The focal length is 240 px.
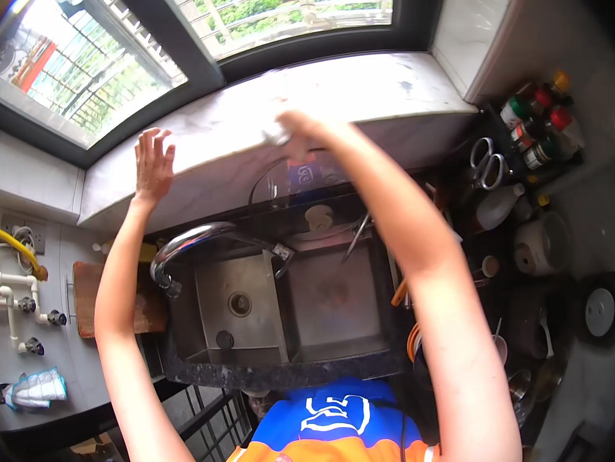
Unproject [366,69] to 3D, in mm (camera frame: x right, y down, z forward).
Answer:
(115, -309, 366)

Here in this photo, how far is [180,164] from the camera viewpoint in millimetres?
387

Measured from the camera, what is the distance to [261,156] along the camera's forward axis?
44.3 centimetres

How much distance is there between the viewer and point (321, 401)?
13.46 inches

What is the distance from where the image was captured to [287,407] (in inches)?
13.16

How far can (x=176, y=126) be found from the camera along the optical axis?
41.1 cm

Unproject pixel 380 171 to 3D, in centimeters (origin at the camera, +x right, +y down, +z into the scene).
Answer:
(8.4, -6.8, 25.9)

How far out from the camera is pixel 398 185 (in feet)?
0.811

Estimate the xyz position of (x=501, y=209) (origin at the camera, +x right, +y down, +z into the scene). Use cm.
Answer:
(45.2, -5.2, 41.3)

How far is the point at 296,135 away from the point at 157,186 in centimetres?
25.4

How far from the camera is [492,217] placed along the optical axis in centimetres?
43.3

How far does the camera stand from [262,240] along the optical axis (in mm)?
663

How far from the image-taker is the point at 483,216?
0.464 meters
